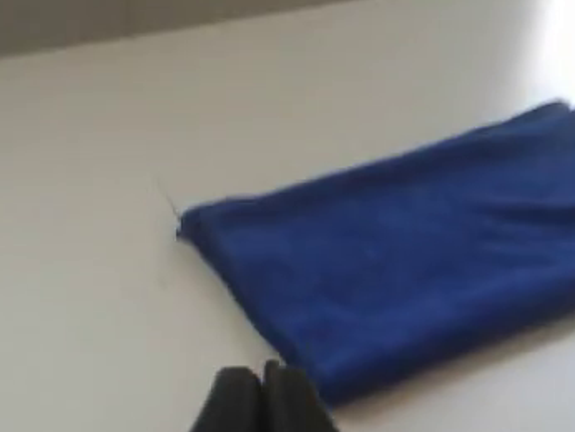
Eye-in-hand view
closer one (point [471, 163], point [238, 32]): point [471, 163]
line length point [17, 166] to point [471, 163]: 305 mm
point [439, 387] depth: 388 mm
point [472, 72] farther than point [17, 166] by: 120 mm
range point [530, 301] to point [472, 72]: 300 mm
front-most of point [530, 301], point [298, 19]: point [530, 301]
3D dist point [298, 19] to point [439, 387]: 475 mm
